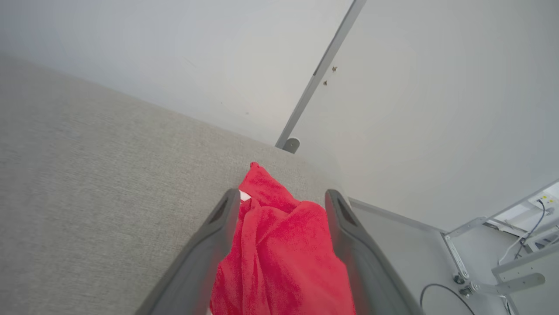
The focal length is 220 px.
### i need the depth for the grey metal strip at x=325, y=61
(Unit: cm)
About 48 cm.

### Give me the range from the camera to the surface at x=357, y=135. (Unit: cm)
About 63 cm.

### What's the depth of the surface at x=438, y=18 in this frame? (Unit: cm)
About 42 cm.

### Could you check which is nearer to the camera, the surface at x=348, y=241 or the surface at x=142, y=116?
The surface at x=348, y=241.

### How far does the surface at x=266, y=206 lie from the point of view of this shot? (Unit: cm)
About 23 cm.

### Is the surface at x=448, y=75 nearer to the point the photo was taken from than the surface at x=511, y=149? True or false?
True.

